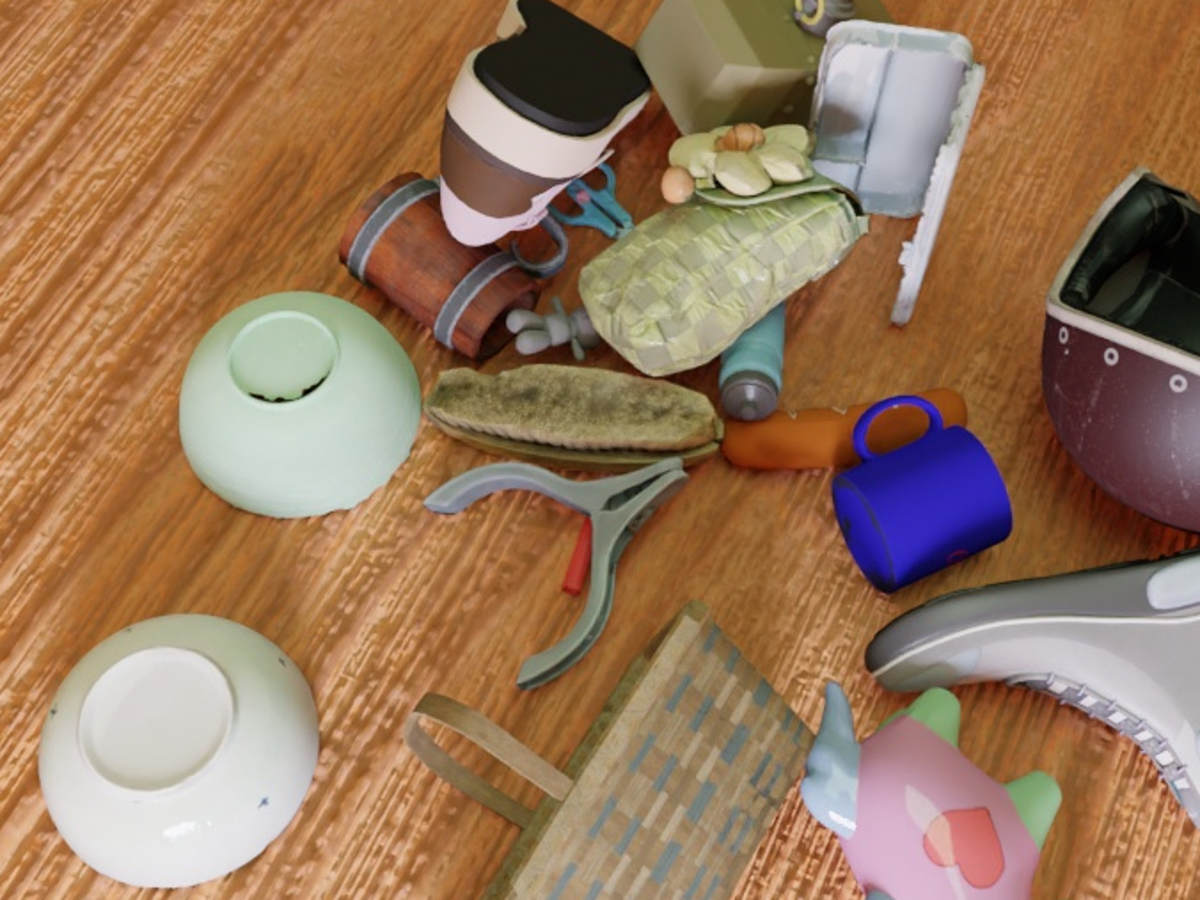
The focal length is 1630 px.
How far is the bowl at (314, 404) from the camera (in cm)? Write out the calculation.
Endpoints: (177, 407), (421, 407)
Real size ~ 15.2 cm
Apparent size = 421 - 177 = 244 px
Distance from the camera = focal length * real size / apparent size = 1630 * 15.2 / 244 = 101.5 cm
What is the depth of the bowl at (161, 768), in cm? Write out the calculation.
Endpoints: (36, 752), (319, 750)
Real size ~ 15.7 cm
Apparent size = sqrt((319 - 36)**2 + (752 - 750)**2) = 283 px
Distance from the camera = focal length * real size / apparent size = 1630 * 15.7 / 283 = 90.4 cm
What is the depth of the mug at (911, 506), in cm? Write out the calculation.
Endpoints: (874, 403), (949, 566)
Real size ~ 11.1 cm
Apparent size = sqrt((949 - 874)**2 + (566 - 403)**2) = 179 px
Distance from the camera = focal length * real size / apparent size = 1630 * 11.1 / 179 = 101.1 cm
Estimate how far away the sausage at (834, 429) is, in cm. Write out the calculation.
Endpoints: (720, 452), (967, 415)
Real size ~ 16.1 cm
Apparent size = sqrt((967 - 720)**2 + (452 - 415)**2) = 250 px
Distance from the camera = focal length * real size / apparent size = 1630 * 16.1 / 250 = 105.0 cm
